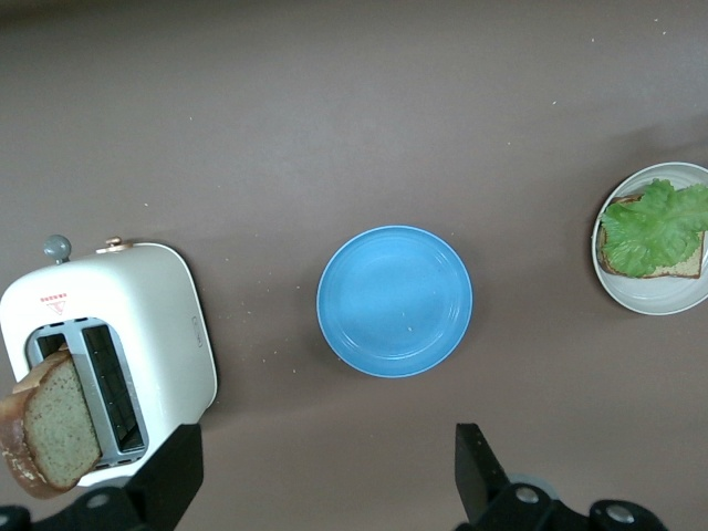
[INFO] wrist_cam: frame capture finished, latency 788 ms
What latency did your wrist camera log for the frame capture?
788 ms
How far apart are point (571, 224) and the beige plate near (665, 301) in real space, point to point? Tell me briefly.
approx 16.6 centimetres
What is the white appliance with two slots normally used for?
Toasting bread
Which one's nearer, the toaster near (122, 321) or point (571, 224)? Tell me briefly.
the toaster near (122, 321)
What is the Euclidean distance between the ruffled green lettuce leaf near (658, 221) and the toaster near (122, 321)? Tell me briefly.
Just about 61.9 centimetres.
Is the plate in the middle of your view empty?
Yes, it's empty.
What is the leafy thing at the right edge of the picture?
A lettuce leaf
